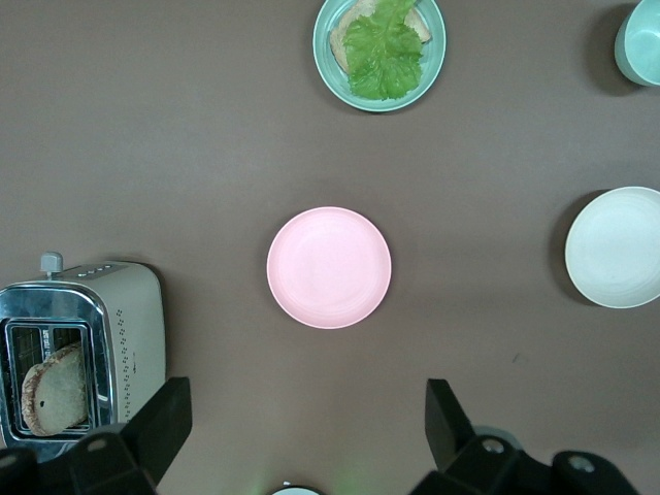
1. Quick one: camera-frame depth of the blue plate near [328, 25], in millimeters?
589
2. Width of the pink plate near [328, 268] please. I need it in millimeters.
196
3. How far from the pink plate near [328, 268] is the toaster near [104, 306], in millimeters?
322
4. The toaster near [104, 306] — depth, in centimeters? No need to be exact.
50
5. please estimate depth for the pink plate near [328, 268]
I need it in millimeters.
653
